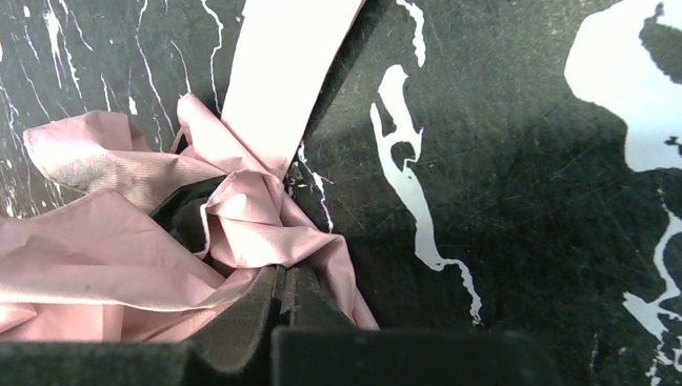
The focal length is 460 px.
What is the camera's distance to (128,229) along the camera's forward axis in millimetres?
154

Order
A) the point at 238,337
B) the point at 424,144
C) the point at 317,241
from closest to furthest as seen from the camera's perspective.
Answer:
1. the point at 238,337
2. the point at 424,144
3. the point at 317,241

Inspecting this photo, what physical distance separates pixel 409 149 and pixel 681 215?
5.5cm

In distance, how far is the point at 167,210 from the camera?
17.3 cm

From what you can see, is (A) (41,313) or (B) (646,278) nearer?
(B) (646,278)

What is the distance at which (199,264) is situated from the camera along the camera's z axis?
0.156m

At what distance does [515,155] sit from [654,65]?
0.092 feet

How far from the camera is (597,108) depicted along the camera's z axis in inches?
3.46

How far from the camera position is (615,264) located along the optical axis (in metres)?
0.094

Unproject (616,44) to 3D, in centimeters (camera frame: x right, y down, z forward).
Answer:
(4.8, -2.6, 8.3)

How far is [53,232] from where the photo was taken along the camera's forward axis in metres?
0.146

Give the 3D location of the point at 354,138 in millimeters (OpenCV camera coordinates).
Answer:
(3, -14, 123)

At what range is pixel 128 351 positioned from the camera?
0.032 meters

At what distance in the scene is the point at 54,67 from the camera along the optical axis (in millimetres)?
214

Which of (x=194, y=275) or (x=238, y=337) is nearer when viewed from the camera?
(x=238, y=337)

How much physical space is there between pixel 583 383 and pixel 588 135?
2.26 inches

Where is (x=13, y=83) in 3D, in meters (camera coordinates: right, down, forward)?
(-0.190, -0.063, 0.252)

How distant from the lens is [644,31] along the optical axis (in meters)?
0.081

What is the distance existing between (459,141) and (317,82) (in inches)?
1.61

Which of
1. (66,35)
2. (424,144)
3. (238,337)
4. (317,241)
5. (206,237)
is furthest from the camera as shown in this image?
(66,35)

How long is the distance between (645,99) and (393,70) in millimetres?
51

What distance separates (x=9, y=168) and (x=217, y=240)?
0.808ft

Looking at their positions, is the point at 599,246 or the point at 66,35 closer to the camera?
the point at 599,246
